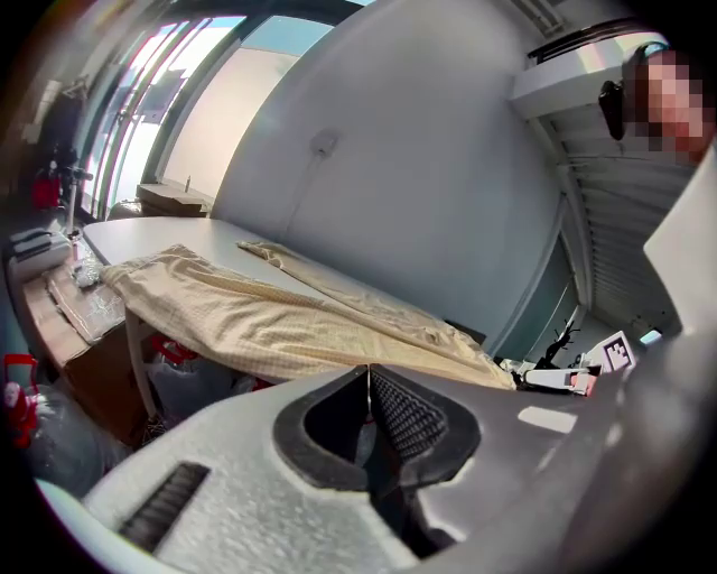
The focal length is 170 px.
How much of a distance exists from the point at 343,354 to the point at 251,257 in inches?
15.10

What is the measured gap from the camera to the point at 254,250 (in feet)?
1.471

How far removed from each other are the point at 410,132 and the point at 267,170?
0.719 m

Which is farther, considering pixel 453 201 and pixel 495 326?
pixel 495 326

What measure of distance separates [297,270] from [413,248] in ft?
2.065

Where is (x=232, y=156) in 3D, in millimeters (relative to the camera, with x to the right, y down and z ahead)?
(-597, -594, 547)

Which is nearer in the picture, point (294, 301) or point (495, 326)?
point (294, 301)

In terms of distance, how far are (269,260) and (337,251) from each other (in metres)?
0.398

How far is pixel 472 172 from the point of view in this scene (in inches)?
30.90

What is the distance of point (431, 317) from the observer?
0.674 meters

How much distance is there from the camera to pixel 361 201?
2.449 feet

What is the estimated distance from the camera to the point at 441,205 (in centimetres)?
82.2

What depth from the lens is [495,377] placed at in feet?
1.253

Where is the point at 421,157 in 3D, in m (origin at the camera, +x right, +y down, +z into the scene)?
(0.301, -0.655, 0.718)

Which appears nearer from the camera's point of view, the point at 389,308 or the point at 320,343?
the point at 320,343

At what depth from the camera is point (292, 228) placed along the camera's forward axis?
72.8 cm

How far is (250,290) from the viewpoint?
10.48 inches

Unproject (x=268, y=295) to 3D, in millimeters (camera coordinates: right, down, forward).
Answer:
(-172, 18, 285)

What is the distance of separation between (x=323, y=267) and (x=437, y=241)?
2.088 feet

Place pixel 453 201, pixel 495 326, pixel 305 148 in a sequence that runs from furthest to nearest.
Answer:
pixel 495 326, pixel 453 201, pixel 305 148

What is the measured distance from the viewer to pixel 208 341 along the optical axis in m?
0.143

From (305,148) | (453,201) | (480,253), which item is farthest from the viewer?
(480,253)

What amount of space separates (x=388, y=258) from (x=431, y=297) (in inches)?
15.63
